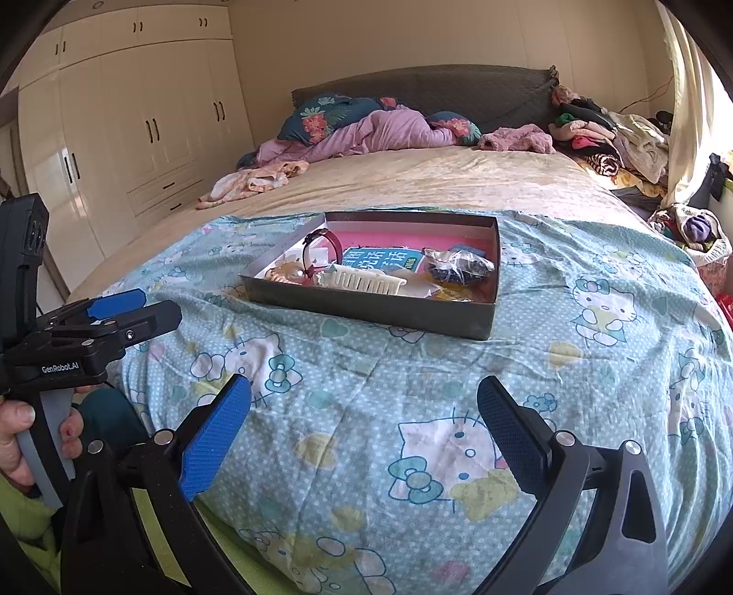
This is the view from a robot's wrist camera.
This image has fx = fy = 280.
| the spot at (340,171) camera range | 1.06 m |
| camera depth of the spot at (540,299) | 0.26 m |
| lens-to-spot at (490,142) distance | 1.16 m |
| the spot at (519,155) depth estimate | 1.03 m |
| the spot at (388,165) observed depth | 1.01 m |
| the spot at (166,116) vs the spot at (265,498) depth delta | 1.40 m |
